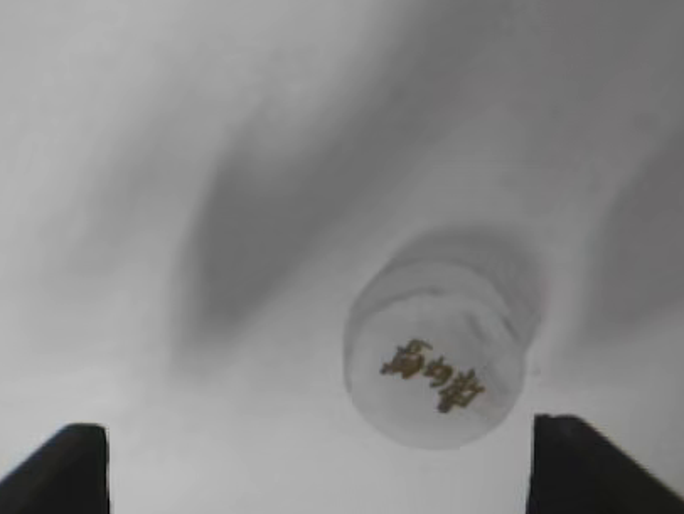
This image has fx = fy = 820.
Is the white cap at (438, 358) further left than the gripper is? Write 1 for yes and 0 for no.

0

